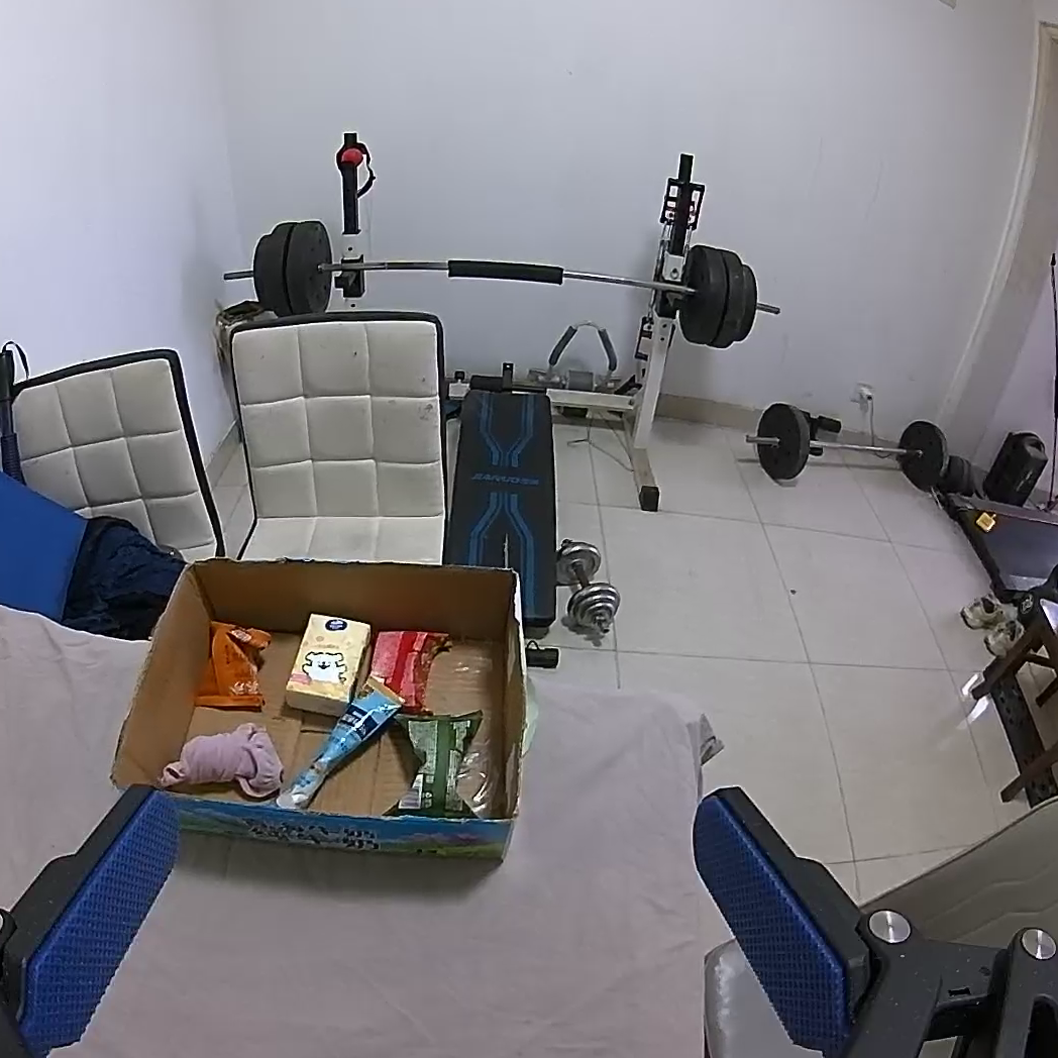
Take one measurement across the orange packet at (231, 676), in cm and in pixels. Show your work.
Actual size ≈ 7.7 cm
Opposite edges: (228, 709), (238, 626)
Size in the image = √((238 − 228)² + (709 − 626)²) = 84 px
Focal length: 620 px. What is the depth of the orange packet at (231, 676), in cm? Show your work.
Distance = focal length × actual size / size in the image = 620 × 7.7 / 84 = 56.8 cm
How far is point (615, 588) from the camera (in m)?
1.404
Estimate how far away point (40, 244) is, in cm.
83.7
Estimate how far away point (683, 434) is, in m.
2.021
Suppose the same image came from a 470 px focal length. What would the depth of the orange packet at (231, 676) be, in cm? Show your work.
Distance = focal length × actual size / size in the image = 470 × 7.7 / 84 = 43.1 cm
